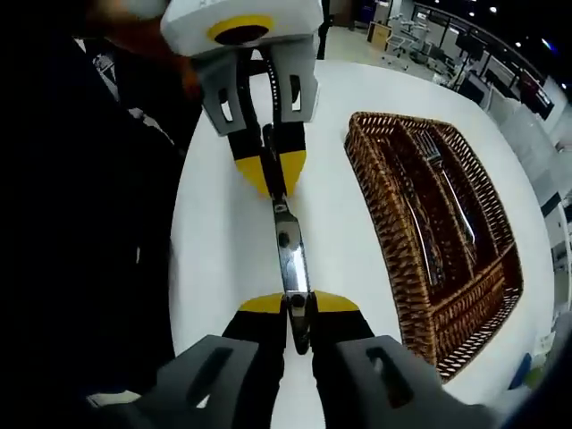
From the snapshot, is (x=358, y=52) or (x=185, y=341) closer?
(x=185, y=341)

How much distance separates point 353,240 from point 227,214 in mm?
148

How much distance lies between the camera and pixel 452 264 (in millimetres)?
163

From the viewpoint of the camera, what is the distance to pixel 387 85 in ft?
1.309

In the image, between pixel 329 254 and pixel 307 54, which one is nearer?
pixel 307 54

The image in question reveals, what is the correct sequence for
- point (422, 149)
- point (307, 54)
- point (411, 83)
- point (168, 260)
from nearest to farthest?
point (307, 54), point (168, 260), point (422, 149), point (411, 83)

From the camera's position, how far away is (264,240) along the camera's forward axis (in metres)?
0.200

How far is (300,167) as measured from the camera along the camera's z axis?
14.7 cm

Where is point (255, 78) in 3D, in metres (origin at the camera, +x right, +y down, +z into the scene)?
(-0.102, -0.320, 0.376)

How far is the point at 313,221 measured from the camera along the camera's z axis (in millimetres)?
213

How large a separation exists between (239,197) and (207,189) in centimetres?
4.9

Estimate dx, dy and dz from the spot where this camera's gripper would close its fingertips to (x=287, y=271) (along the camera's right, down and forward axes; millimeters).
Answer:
(-18, -9, 5)

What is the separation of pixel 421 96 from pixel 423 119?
299 millimetres

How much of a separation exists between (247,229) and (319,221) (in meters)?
0.082

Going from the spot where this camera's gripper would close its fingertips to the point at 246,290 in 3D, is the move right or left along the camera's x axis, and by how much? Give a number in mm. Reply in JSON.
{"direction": "left", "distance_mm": 63}

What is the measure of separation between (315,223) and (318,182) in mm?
56

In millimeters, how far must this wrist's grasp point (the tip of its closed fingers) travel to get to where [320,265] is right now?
64

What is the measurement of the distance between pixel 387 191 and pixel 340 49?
152.61 inches

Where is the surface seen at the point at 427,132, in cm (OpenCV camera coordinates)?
(23.2, -13.4, 25.5)

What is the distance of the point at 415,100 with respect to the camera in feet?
1.241

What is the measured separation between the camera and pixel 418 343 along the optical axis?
11.8 cm

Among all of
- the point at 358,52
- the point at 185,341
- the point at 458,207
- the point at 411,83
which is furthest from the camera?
the point at 358,52

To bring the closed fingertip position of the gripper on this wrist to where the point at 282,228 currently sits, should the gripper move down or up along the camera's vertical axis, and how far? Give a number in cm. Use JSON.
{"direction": "up", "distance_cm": 4.0}

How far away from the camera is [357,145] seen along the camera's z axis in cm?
22.2

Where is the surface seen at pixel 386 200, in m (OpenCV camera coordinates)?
(0.094, -0.008, 0.181)

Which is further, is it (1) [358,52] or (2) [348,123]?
(1) [358,52]

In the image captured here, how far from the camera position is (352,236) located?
206 millimetres
